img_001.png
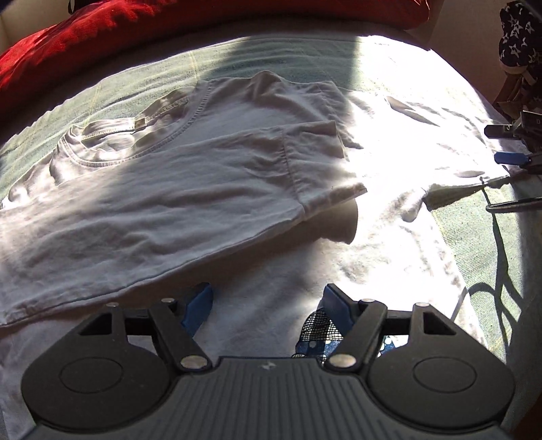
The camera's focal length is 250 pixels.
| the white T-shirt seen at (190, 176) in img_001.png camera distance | 19.2 cm |
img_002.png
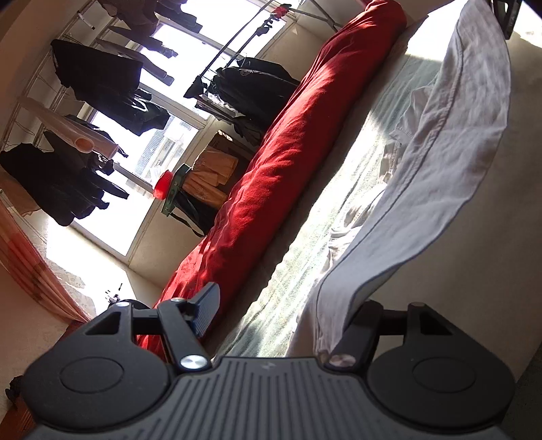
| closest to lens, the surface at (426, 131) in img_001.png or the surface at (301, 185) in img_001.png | the surface at (301, 185) in img_001.png |
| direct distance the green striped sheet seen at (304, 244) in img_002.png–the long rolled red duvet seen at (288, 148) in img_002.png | 25.7 cm |
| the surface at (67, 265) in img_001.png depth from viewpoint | 15.6 cm |
